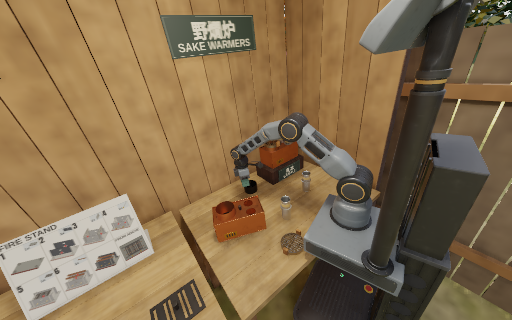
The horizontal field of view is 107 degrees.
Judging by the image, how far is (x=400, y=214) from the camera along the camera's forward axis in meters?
0.478

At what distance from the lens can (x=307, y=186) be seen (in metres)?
1.136

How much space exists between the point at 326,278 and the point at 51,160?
5.130 ft

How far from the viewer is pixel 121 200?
0.852 meters

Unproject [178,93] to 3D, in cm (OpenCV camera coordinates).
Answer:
(-39.6, -33.9, 96.8)

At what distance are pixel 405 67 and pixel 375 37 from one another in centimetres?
73.5

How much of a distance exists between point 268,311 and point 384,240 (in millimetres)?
1179

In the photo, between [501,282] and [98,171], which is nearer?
[98,171]

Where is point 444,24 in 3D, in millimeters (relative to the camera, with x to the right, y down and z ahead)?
(300, -216, 302)

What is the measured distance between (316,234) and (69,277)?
0.974m

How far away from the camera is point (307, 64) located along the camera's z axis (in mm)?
1189

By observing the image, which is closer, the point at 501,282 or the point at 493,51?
the point at 493,51

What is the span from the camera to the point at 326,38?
1036 millimetres

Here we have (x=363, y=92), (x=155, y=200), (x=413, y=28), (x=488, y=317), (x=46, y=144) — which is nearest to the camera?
(x=413, y=28)

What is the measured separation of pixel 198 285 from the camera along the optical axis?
0.726 m

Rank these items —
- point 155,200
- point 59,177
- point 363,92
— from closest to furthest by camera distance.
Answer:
point 59,177, point 363,92, point 155,200

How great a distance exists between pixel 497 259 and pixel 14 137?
2396 millimetres

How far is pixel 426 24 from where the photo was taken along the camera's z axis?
1.049 feet

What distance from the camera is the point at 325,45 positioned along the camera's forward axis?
1.054 meters

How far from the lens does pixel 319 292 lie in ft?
3.809

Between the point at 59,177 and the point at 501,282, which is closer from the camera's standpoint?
the point at 59,177

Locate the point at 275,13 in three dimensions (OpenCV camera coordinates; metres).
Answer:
(0.118, -0.885, 1.146)

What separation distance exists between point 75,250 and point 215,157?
75.2 centimetres
